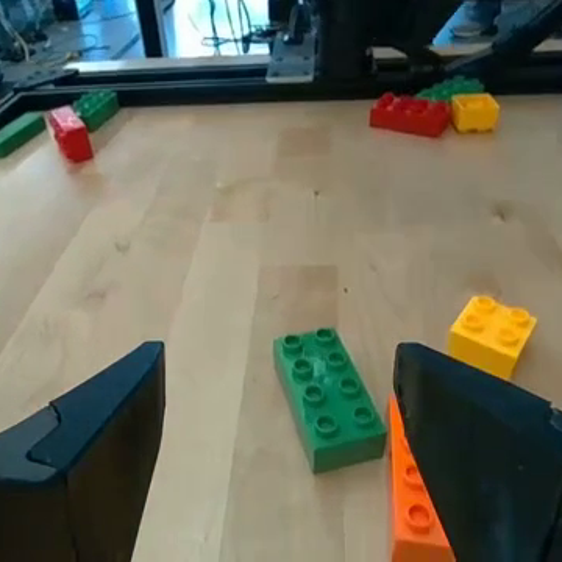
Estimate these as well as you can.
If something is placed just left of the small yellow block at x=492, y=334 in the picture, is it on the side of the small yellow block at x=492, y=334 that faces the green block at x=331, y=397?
yes
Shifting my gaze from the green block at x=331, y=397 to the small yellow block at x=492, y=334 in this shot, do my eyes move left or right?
right
